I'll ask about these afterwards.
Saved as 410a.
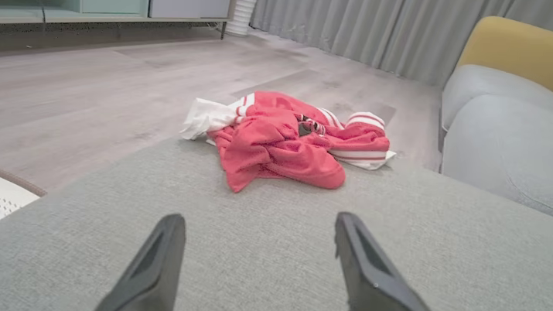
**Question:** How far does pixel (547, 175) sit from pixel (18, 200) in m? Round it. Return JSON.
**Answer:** {"result_m": 0.9}

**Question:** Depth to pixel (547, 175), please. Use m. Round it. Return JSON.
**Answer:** {"result_m": 0.7}

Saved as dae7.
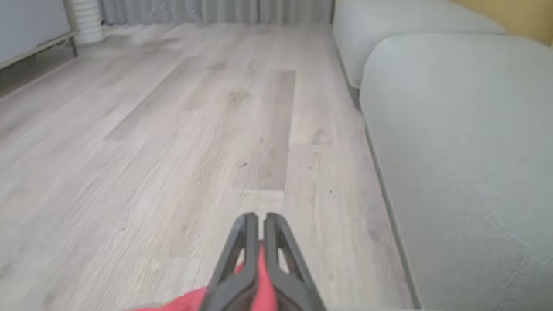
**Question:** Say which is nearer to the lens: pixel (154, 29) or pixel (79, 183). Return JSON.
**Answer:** {"result": "pixel (79, 183)"}

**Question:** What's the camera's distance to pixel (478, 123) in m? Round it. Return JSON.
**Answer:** {"result_m": 0.7}

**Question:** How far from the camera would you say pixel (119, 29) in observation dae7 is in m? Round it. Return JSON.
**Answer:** {"result_m": 3.3}

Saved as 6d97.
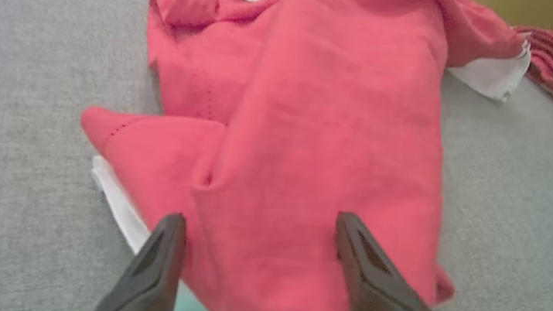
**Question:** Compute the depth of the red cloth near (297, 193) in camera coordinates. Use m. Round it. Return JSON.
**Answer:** {"result_m": 0.1}

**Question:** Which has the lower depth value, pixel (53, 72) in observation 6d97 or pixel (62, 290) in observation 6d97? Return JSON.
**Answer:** {"result": "pixel (62, 290) in observation 6d97"}

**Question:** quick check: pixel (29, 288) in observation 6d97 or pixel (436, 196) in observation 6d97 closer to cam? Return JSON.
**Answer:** {"result": "pixel (29, 288) in observation 6d97"}

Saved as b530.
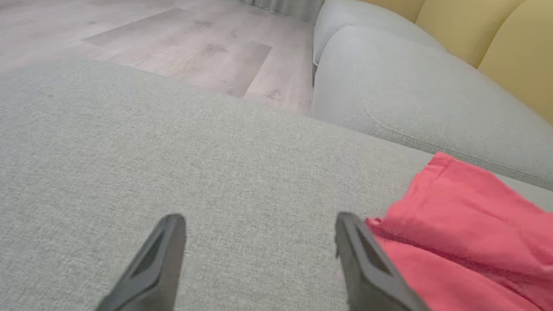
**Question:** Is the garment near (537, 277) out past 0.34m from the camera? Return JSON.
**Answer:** {"result": false}

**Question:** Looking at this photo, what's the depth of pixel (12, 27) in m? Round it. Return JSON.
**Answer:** {"result_m": 1.5}

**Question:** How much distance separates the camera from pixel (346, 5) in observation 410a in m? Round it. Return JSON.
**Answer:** {"result_m": 3.7}

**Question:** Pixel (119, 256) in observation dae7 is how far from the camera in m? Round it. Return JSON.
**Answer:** {"result_m": 0.9}

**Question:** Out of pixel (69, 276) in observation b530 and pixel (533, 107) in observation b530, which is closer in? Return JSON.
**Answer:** {"result": "pixel (69, 276) in observation b530"}

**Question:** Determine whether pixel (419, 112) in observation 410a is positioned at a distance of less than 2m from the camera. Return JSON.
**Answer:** {"result": false}

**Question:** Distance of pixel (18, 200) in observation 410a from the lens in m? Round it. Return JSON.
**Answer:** {"result_m": 0.6}

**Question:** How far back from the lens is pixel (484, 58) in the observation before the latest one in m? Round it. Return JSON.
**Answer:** {"result_m": 0.3}

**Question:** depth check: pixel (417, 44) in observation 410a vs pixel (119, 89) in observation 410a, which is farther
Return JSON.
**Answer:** {"result": "pixel (417, 44) in observation 410a"}

